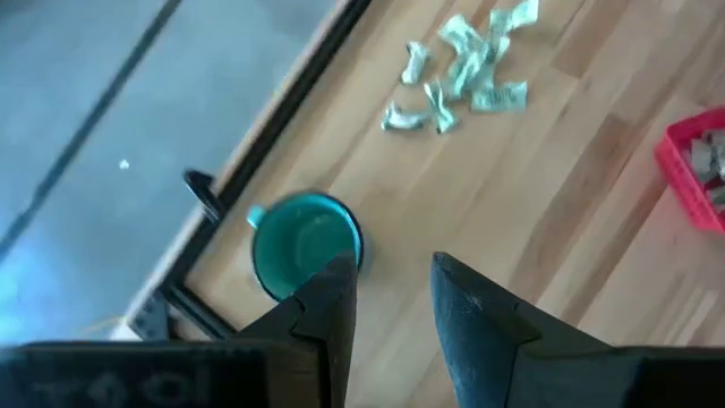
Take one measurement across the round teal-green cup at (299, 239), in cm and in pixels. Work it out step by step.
Actual size: about 10.8 cm
Edge pixels: (253, 259), (355, 217)
Size in pixels = sqrt((355 - 253)^2 + (259 - 217)^2) = 110 px
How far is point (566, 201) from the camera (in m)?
0.400
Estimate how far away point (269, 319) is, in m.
0.066
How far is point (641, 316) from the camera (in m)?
0.369
